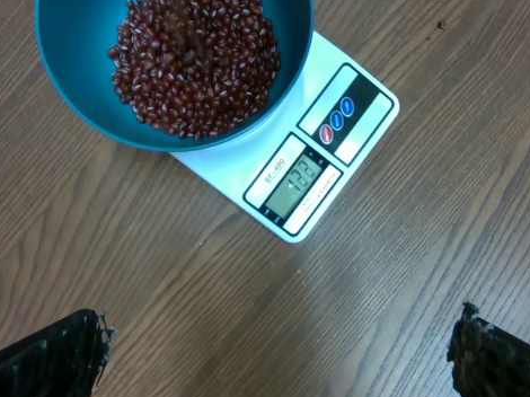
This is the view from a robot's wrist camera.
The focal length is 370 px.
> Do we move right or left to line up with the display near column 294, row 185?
right
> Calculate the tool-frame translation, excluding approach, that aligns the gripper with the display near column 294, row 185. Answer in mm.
11 mm to the right, 48 mm down
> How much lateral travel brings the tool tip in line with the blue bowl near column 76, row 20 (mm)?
139 mm to the left
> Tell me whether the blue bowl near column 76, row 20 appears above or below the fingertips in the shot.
above
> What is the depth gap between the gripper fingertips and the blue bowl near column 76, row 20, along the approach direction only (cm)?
20.3 cm
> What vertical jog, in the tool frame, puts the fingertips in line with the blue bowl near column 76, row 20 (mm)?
74 mm up
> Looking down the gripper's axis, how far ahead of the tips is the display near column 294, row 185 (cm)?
20.4 cm
